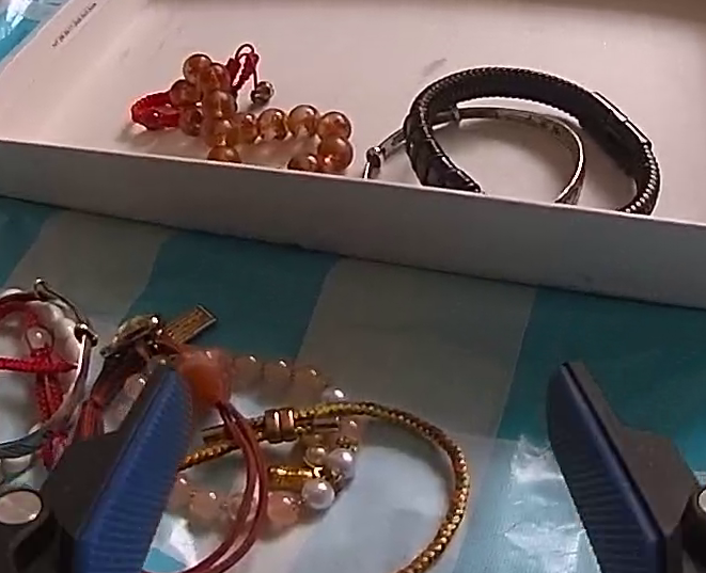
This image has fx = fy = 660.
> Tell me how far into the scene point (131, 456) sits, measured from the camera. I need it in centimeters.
9.2 centimeters.
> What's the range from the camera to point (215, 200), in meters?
0.189 meters.
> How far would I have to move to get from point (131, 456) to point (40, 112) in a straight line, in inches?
8.8 inches.
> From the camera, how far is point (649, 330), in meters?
0.160 meters.
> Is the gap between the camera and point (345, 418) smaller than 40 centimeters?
Yes.
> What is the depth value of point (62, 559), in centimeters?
7.3 centimeters.
